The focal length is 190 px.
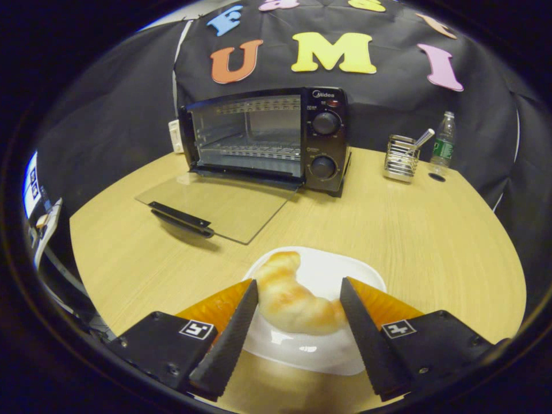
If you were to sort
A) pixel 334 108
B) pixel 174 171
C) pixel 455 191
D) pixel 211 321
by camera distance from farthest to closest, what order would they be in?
pixel 174 171
pixel 455 191
pixel 334 108
pixel 211 321

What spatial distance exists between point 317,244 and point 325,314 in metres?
0.114

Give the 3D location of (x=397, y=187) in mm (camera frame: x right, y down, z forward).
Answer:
(266, -50, 342)

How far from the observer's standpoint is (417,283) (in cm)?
14.4

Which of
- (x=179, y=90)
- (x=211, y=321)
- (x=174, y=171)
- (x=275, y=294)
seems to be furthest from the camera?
(x=179, y=90)

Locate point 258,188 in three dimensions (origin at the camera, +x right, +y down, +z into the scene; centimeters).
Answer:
(-3.3, -3.9, 34.3)

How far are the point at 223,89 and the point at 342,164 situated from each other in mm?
863

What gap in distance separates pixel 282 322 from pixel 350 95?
799 millimetres

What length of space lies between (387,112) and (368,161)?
307 mm

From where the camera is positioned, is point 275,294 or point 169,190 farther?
point 169,190

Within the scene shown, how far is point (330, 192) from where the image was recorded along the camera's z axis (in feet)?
1.054

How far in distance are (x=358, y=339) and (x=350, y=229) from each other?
18.4 cm

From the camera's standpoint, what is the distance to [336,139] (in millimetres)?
240

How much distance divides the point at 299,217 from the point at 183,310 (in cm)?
21.8

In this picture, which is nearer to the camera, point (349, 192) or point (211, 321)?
point (211, 321)

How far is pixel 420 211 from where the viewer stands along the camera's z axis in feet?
0.850

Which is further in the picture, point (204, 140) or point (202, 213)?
point (204, 140)

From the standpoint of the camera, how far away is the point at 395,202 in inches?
11.51

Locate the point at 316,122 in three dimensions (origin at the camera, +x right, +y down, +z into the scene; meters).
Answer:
(0.054, -0.136, 0.231)

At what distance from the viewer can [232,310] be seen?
0.313ft

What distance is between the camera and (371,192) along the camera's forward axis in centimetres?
32.8

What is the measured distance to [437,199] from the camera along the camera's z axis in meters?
0.287

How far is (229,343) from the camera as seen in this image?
6.7 centimetres
